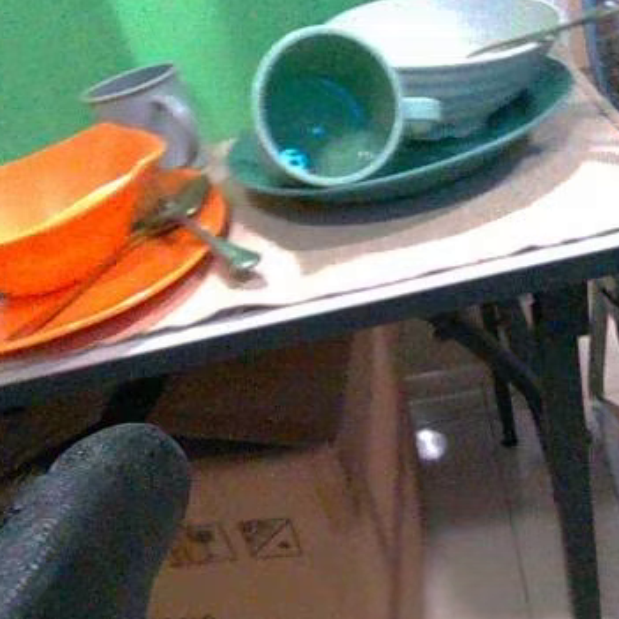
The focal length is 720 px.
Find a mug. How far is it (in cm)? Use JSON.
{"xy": [332, 110], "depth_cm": 43.2}
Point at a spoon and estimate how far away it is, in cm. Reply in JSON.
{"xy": [524, 39], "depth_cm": 43.1}
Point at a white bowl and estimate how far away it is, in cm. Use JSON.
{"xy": [425, 34], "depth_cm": 51.4}
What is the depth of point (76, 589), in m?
0.07
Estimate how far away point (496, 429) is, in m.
1.21
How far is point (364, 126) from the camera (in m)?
0.43
